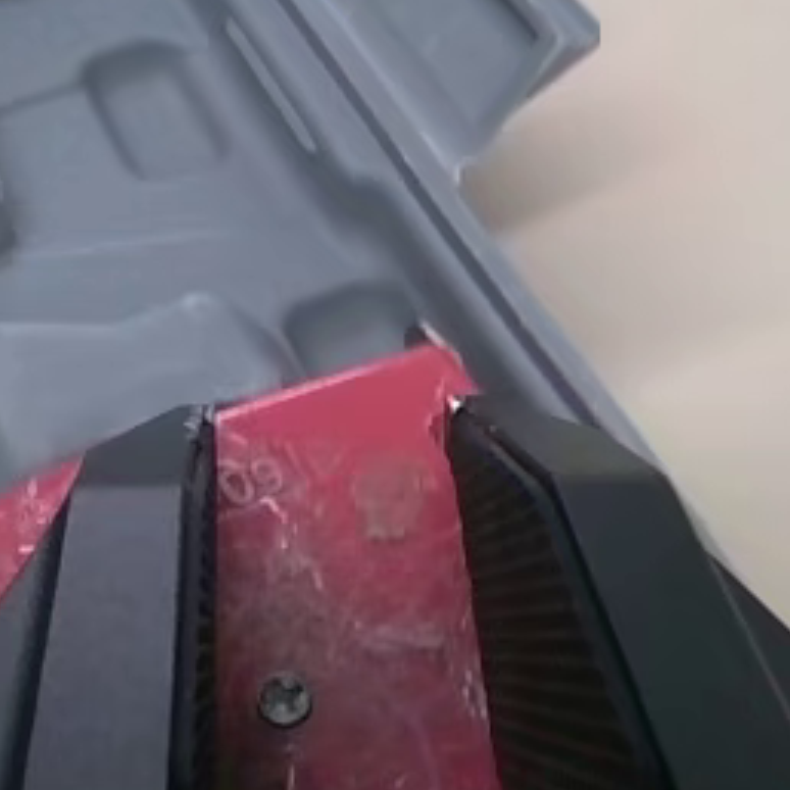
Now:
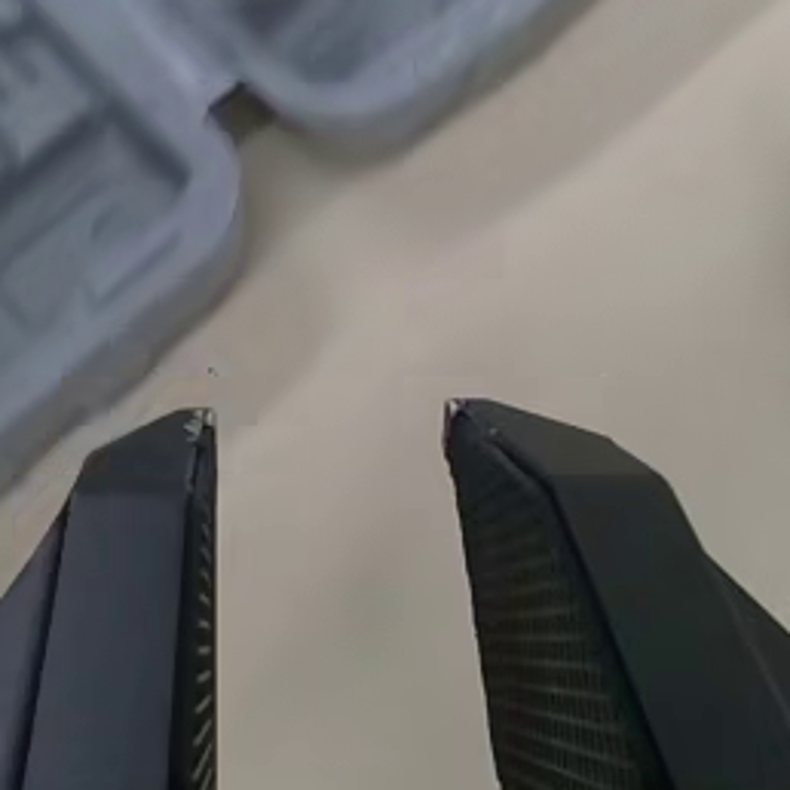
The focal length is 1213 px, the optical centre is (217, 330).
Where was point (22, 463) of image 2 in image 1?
out of view
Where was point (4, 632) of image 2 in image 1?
on the gripper
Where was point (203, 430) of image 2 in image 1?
on the gripper
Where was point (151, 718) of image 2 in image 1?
on the gripper
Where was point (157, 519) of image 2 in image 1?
on the gripper
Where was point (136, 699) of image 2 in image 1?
on the gripper
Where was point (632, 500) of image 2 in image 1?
on the gripper
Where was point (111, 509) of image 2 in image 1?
on the gripper
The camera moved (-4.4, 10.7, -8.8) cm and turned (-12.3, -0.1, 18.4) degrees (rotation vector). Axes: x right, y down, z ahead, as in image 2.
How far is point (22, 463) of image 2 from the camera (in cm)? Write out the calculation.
In image 1: out of view, so can't triangulate
Depth ≈ 17.9 cm
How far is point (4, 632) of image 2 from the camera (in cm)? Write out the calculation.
In image 1: it moves with the camera, so can't triangulate
Depth ≈ 6.9 cm
